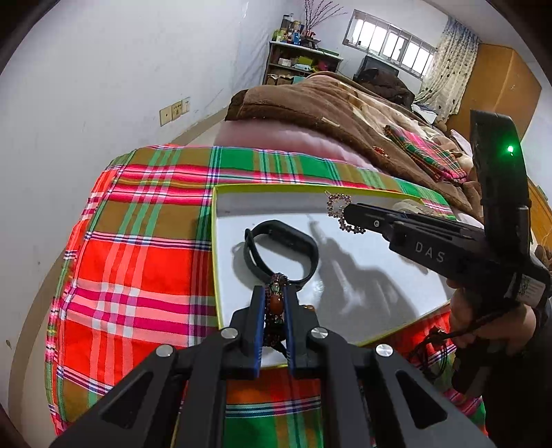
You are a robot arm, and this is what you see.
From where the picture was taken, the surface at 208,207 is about 0.209 m away.
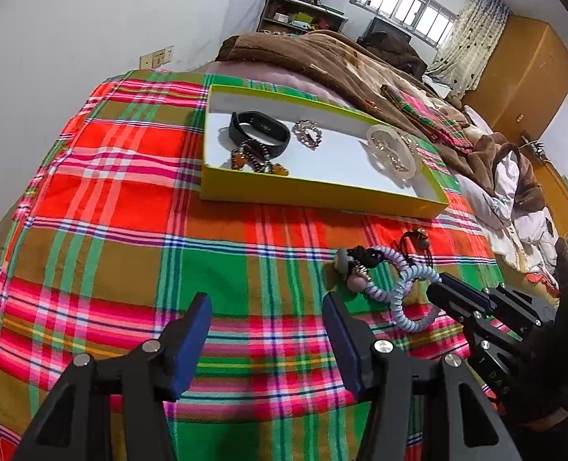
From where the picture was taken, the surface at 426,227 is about 0.265 m away.
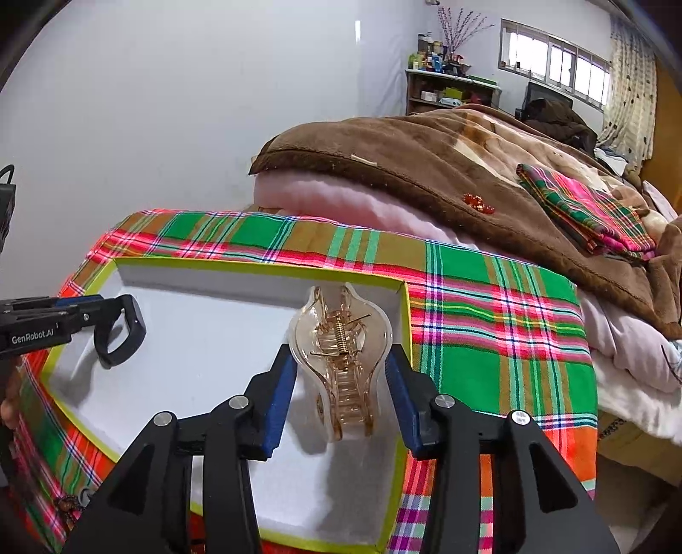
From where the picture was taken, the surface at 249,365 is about 0.155 m away.
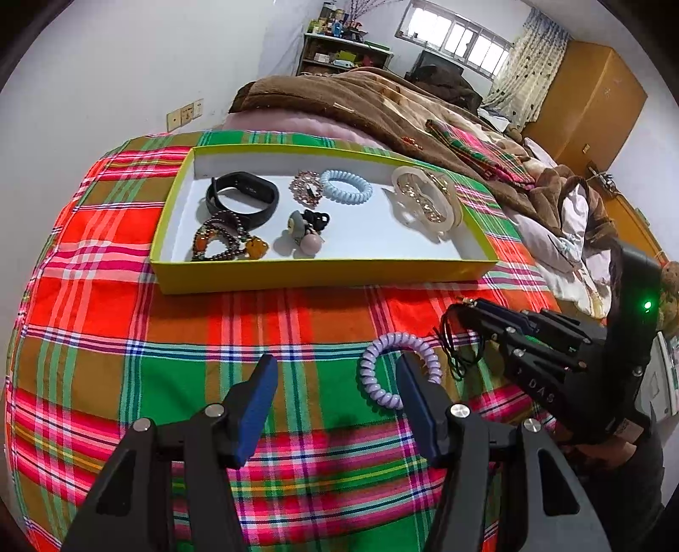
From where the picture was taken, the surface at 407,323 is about 0.184 m away.
